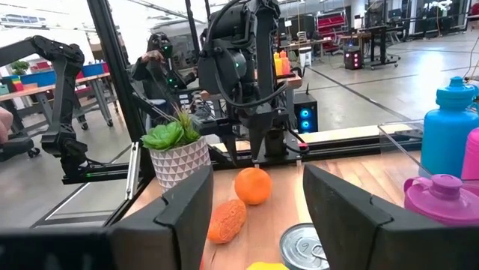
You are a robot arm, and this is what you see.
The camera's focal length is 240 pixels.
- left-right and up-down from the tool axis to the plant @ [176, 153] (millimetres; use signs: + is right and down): [-142, 164]
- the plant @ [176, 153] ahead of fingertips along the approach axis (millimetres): 369
